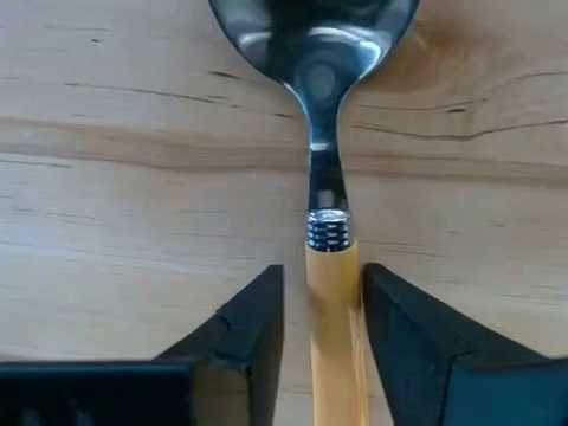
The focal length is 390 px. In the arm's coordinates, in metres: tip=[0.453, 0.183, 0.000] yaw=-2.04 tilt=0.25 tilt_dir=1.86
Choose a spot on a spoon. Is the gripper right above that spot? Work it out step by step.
Spoon: pixel (316, 43)
Spot straight below the gripper: (328, 279)
Error right in the image ≈ -0.006 m
Error up in the image ≈ 0.062 m
Image right, in the arm's axes = (cos(yaw), sin(yaw)) = (cos(-2.04), sin(-2.04)) = (-0.452, -0.892)
Image up, in the arm's axes = (-sin(yaw), cos(yaw)) = (0.892, -0.452)
Move = error right × image right + error up × image up = -0.006 × (-0.452, -0.892) + 0.062 × (0.892, -0.452) = (0.058, -0.023) m
New position = tip + move = (0.453, 0.183) + (0.058, -0.023) = (0.511, 0.160) m
Distance to move = √(0.058² + (-0.023)²) = 0.062 m
Lined up (within 0.02 m)? 0.062 ≥ 0.02, so no
